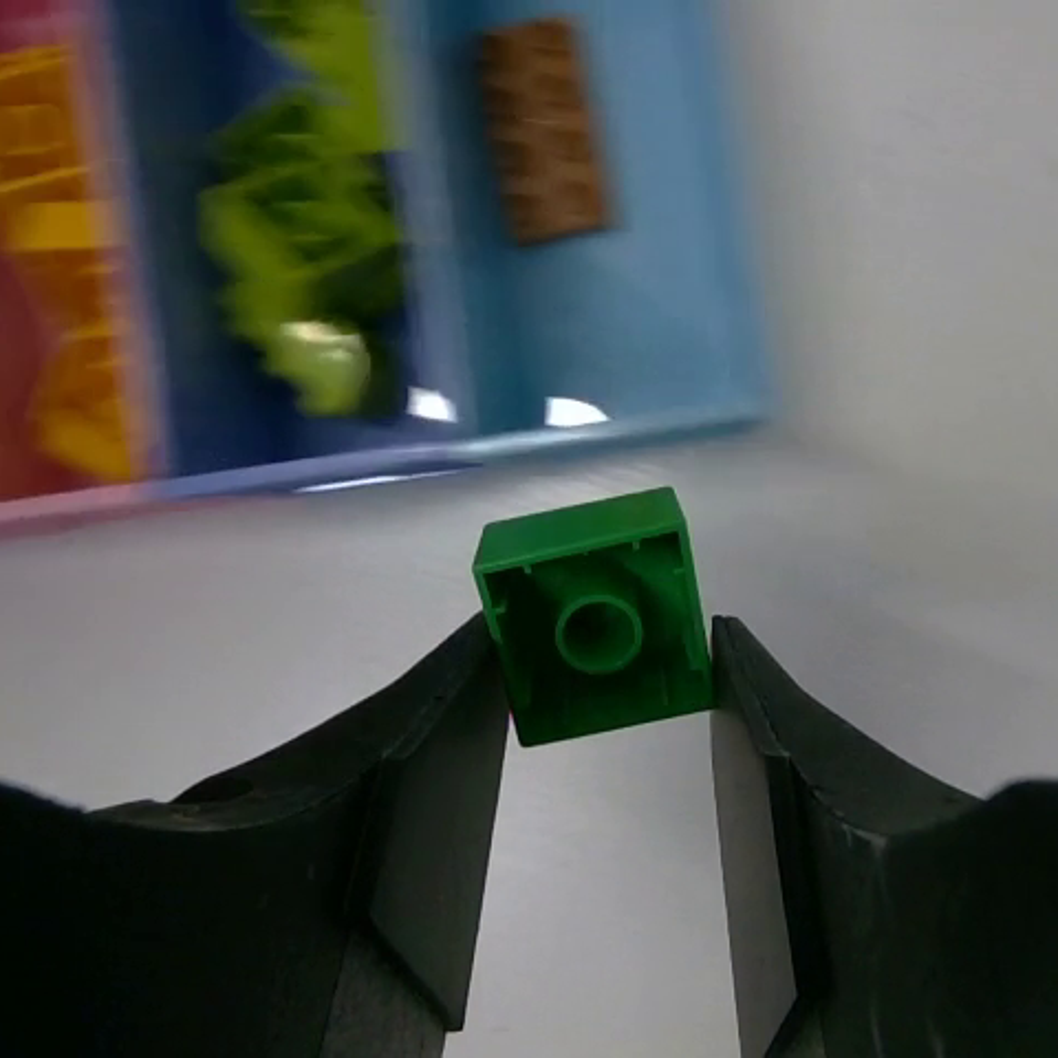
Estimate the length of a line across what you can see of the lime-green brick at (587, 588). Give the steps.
Physical size ~ 3.6 cm
Opposite edges: (572, 508), (616, 729)
Apparent size = sqrt((616 - 572)**2 + (729 - 508)**2) = 225 px
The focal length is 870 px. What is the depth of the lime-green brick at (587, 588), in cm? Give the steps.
Distance from the camera = focal length * physical size / apparent size = 870 * 3.6 / 225 = 13.9 cm
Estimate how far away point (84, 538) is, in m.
0.282
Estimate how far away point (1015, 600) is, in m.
0.263
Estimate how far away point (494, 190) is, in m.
0.256
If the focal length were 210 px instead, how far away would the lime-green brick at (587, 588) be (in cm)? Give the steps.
Distance from the camera = focal length * physical size / apparent size = 210 * 3.6 / 225 = 3.4 cm
